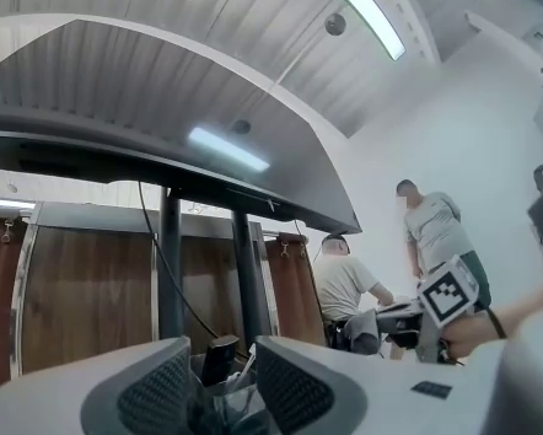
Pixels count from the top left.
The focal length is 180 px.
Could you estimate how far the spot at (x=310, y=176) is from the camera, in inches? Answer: In camera coordinates, the spot at (x=310, y=176) has a depth of 27.1in.
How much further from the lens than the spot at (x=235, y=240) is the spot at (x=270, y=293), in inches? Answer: Taking the spot at (x=235, y=240) as the reference, the spot at (x=270, y=293) is farther away by 3.7in.
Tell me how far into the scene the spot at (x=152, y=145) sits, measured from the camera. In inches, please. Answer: The camera sees the spot at (x=152, y=145) at a depth of 11.5in.
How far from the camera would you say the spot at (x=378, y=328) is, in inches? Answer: The photo places the spot at (x=378, y=328) at a depth of 10.2in.
